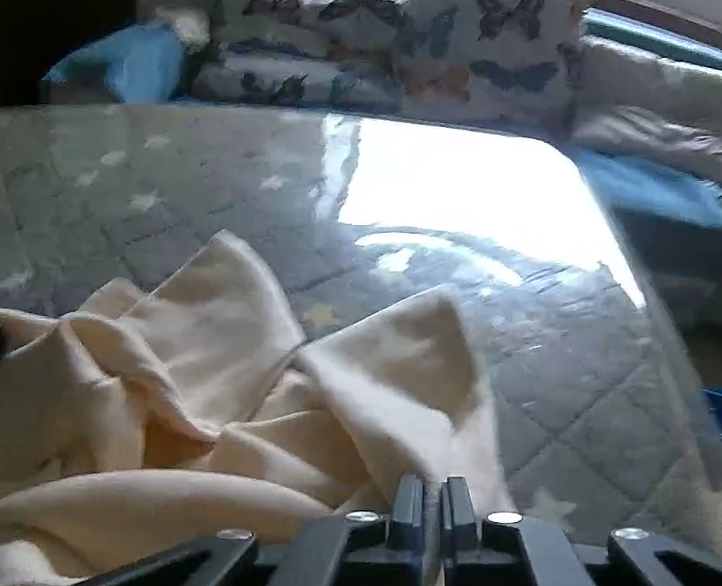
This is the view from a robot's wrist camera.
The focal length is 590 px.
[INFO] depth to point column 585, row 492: 9 inches
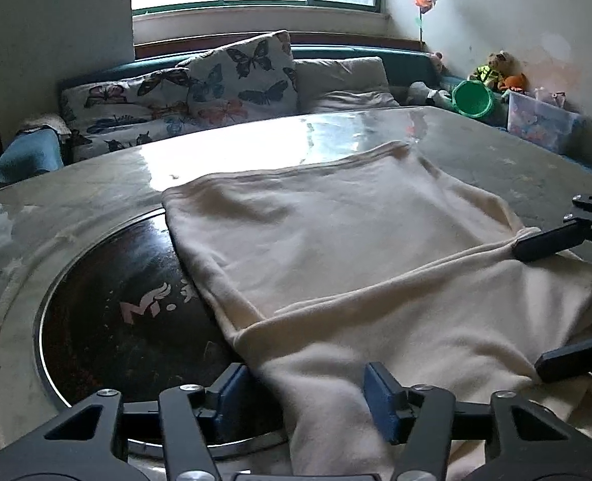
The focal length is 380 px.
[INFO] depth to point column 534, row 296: 8 inches
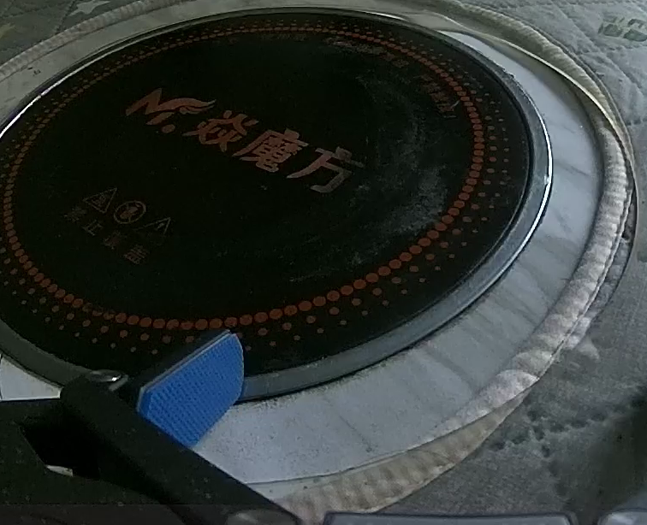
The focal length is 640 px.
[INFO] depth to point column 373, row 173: 9 inches
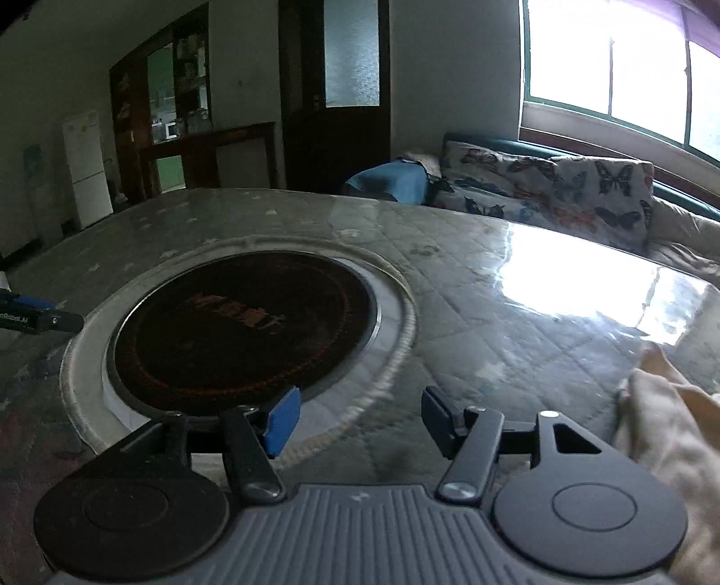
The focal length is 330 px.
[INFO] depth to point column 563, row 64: 63 inches
